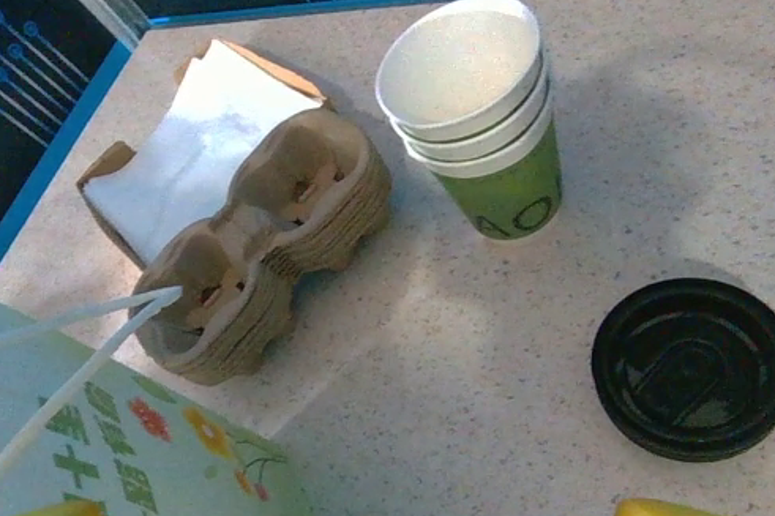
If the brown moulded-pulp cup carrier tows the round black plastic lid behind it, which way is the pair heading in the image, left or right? left
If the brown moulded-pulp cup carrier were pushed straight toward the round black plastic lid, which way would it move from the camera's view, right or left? right
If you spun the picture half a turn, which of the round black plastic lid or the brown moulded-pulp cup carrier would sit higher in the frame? the round black plastic lid
